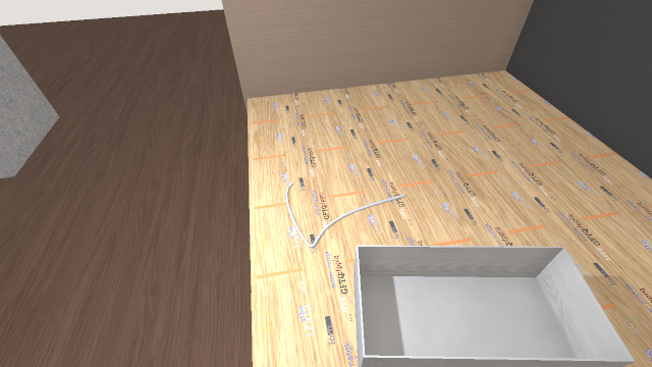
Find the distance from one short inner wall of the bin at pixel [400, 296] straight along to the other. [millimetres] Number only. 304
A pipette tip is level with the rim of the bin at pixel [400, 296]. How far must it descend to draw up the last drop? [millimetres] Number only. 89
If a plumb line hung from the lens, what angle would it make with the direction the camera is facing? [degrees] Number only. 45
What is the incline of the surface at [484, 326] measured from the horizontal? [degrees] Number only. 0
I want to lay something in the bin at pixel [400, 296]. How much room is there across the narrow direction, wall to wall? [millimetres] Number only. 149
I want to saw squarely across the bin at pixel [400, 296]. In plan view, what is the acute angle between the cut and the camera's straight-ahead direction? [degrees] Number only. 1
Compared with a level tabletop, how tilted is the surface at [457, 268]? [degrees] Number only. 90
